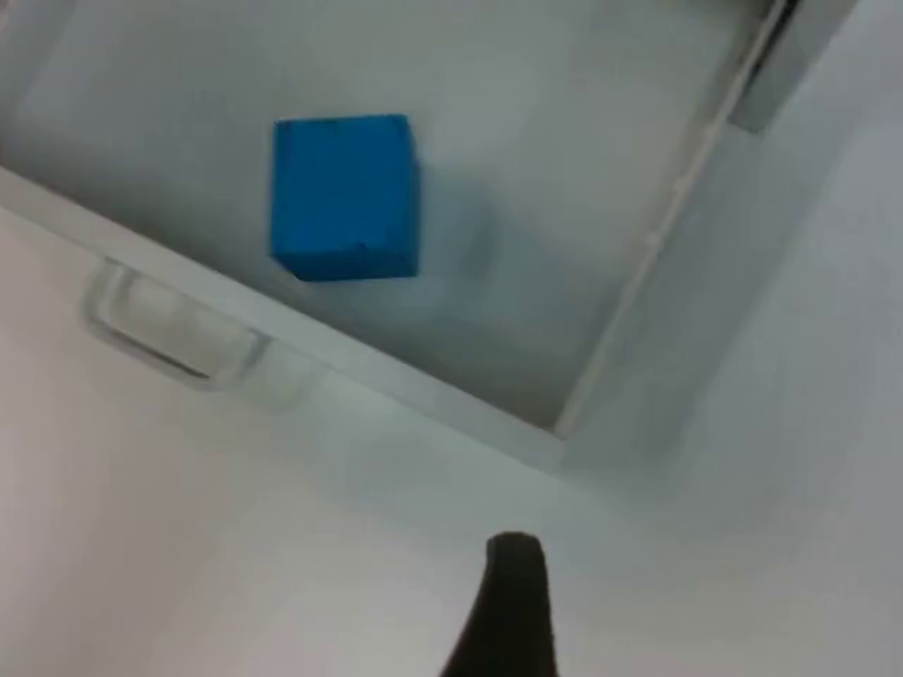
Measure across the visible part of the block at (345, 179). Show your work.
True size ≈ 6.8 cm
Endpoints: (345, 117), (345, 279)
Size in pixels = 279 − 117 = 162 px
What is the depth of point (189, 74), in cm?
40.3
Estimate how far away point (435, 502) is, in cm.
35.1
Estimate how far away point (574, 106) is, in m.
0.392
